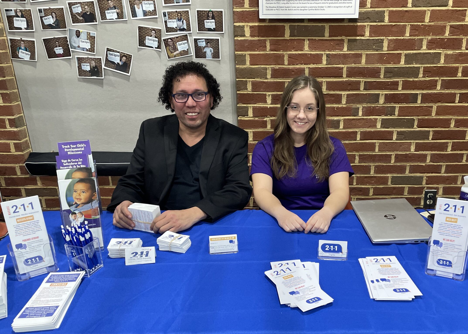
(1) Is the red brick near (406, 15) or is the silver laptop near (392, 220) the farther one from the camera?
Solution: That would be the red brick.
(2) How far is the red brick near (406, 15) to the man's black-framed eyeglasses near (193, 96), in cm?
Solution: Around 112.9 centimeters.
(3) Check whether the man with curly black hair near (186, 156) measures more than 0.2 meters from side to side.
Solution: Yes
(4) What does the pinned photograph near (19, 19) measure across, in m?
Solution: Close to 0.162 meters.
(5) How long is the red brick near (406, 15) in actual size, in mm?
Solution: About 178 millimeters, I think.
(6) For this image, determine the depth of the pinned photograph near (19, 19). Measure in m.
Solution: 2.338 meters, roughly.
